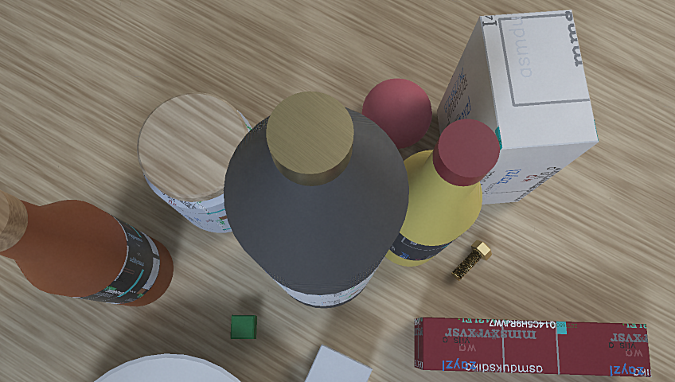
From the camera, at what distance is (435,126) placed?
0.528 m

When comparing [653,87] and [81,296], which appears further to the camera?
[653,87]

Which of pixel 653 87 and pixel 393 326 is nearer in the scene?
pixel 393 326

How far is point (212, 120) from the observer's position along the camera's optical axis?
400mm

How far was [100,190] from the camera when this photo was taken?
0.511 meters

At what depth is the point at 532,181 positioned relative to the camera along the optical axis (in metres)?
0.440

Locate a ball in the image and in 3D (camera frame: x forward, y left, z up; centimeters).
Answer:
[399,111], at (46.8, -5.1, 6.5)

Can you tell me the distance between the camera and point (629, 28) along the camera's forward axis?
0.555 m

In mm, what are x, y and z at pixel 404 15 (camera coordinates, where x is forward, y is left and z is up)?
(557, -65, 170)

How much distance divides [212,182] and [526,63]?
220mm

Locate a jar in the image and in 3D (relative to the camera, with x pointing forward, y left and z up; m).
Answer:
[192,154], at (0.394, 0.099, 0.025)

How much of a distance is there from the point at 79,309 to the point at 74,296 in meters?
0.132

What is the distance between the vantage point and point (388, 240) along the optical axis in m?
0.263

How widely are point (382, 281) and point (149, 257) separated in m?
0.192

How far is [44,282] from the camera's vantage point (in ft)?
1.113

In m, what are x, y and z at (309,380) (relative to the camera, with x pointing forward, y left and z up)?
(0.436, 0.021, -0.143)

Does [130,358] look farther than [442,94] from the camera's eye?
No

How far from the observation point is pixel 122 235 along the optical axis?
1.241 ft

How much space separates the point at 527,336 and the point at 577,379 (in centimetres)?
8.0
